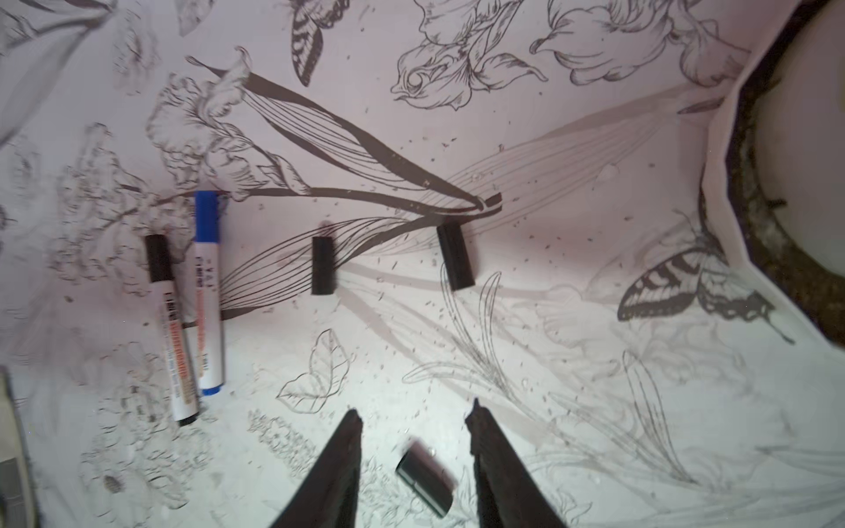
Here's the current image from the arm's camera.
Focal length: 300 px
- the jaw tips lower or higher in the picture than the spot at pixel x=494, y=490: Higher.
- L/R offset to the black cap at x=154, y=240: 19.6 centimeters left.
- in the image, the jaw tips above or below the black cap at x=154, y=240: Below.
